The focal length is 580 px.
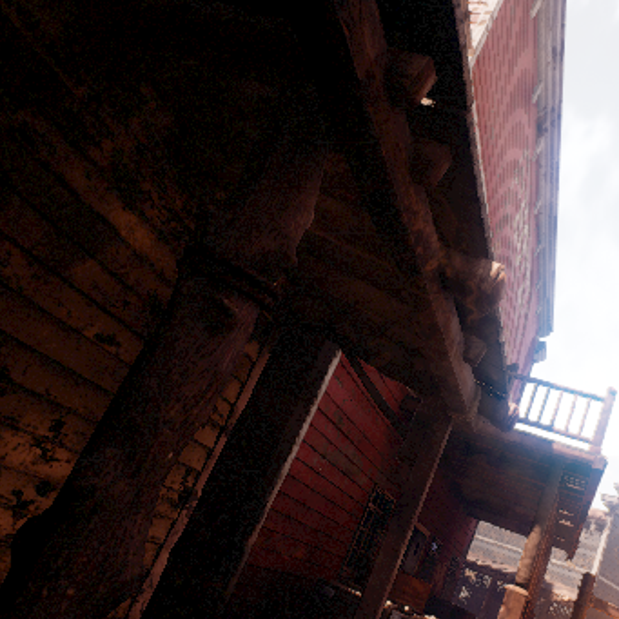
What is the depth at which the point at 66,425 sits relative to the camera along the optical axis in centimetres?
377

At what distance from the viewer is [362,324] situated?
5.20 m

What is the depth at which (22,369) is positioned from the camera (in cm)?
344

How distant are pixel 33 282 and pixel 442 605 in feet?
49.8

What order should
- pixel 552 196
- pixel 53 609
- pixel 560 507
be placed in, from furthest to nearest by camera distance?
pixel 552 196 → pixel 560 507 → pixel 53 609

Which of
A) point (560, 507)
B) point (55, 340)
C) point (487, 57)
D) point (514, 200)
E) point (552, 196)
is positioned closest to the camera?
point (55, 340)

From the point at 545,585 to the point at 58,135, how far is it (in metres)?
22.5

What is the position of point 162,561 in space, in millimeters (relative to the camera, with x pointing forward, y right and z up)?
(4821, -1206, -2114)

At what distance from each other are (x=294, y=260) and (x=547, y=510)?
7838 mm

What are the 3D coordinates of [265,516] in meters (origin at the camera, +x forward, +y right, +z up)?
(6.39, -0.47, -2.32)

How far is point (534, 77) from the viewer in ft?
39.5

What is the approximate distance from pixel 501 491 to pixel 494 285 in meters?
11.5

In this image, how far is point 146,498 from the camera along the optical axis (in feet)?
5.63

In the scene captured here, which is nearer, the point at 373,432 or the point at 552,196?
the point at 373,432

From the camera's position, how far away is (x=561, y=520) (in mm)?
13025

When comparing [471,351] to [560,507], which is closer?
[471,351]

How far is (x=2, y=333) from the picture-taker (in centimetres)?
331

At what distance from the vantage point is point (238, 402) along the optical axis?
5257 mm

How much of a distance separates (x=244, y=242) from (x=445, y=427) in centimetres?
317

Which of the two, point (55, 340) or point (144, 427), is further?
point (55, 340)

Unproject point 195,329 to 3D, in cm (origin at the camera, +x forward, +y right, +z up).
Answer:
(184, -34, -7)

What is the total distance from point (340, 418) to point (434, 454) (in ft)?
10.3

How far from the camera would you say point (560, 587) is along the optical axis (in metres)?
20.4
